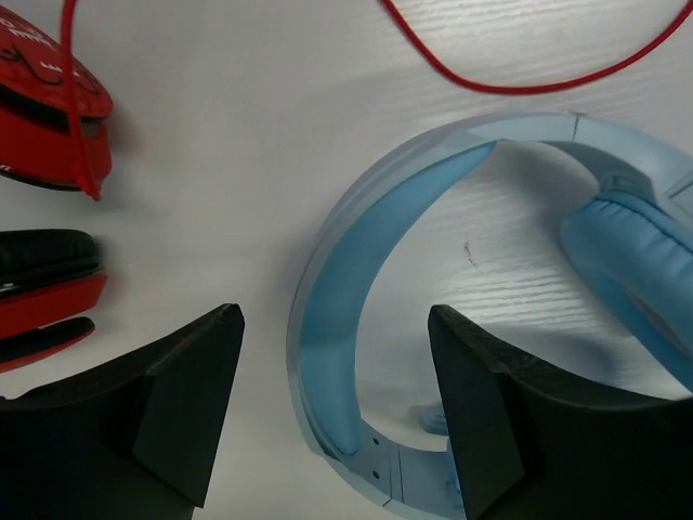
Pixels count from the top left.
- If the gripper sweeps from the far right of the camera view to the far left, does it pass the padded ear cup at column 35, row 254 after or before passing its current position? Answer in JSON.
- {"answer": "after"}
- Measuring the headphones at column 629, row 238's sideways offset from the gripper along the camera's left-to-right axis, is it negative or positive? Answer in JSON.
- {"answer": "positive"}
- Switching this landscape shot to portrait by rotating it 90 degrees to the right, is the padded ear cup below or above the headphones? Answer in JSON.
- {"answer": "above"}
